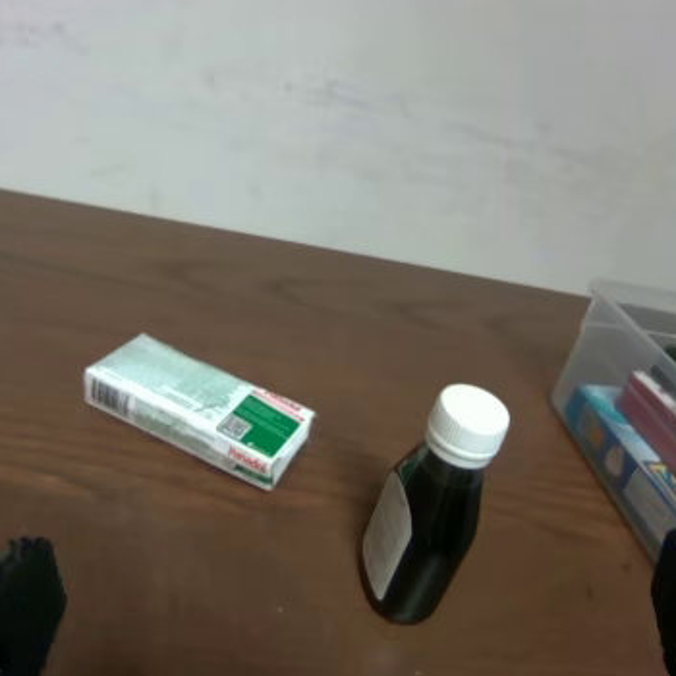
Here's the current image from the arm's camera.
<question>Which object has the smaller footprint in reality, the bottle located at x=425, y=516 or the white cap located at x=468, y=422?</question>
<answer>The white cap.</answer>
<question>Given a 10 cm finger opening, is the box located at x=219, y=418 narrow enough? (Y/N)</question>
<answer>Y.</answer>
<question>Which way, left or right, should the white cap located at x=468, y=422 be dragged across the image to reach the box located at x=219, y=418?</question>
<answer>Left.</answer>
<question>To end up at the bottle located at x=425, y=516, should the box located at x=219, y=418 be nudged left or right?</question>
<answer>Right.</answer>
